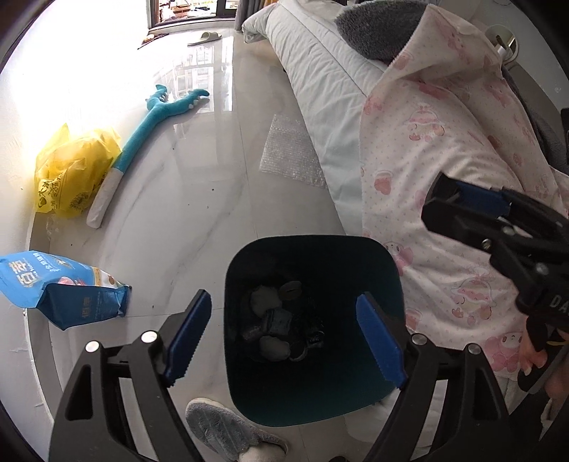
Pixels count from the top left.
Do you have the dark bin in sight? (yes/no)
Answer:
yes
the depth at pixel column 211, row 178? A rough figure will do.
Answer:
58 centimeters
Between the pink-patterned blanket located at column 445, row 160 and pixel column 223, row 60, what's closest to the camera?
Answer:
the pink-patterned blanket located at column 445, row 160
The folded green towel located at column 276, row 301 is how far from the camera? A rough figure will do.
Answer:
I can't see the folded green towel here.
